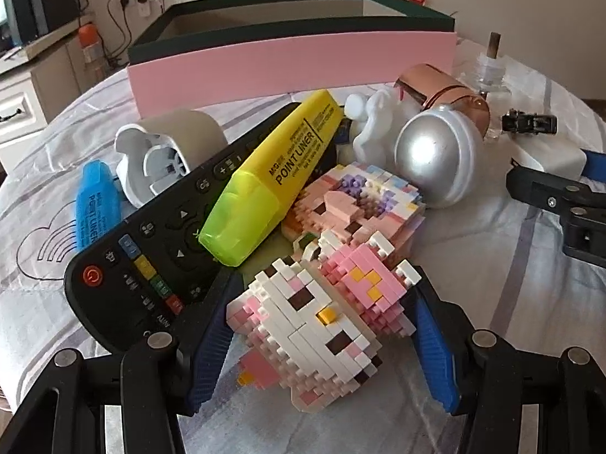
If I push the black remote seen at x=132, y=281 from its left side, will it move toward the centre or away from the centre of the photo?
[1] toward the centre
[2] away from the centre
[1]
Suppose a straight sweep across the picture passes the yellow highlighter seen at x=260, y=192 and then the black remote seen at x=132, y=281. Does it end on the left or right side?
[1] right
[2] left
[2]
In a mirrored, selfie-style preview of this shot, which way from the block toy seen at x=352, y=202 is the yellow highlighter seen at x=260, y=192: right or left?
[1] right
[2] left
[1]
